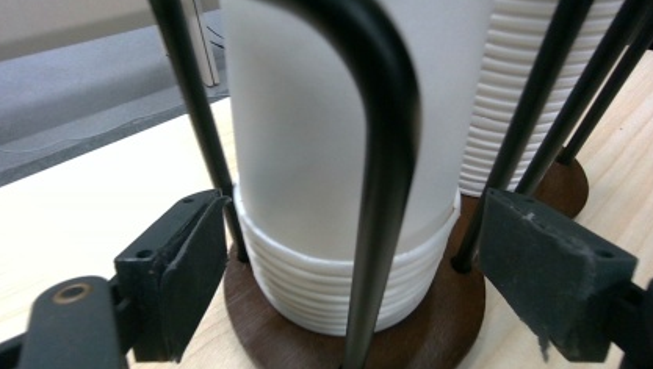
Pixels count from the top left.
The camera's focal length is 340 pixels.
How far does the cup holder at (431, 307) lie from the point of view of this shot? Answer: The estimated depth of the cup holder at (431, 307) from the camera is 12.8 cm.
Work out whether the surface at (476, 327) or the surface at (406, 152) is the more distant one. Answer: Between the surface at (406, 152) and the surface at (476, 327), the one that lies farther from the camera is the surface at (476, 327).
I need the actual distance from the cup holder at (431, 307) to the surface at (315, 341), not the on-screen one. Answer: Measured in 3D, the distance from the cup holder at (431, 307) to the surface at (315, 341) is 4.5 cm.
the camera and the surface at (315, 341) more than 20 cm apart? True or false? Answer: false
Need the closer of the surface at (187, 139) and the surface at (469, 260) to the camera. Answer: Of the surface at (187, 139) and the surface at (469, 260), the one in front from the camera's view is the surface at (469, 260).
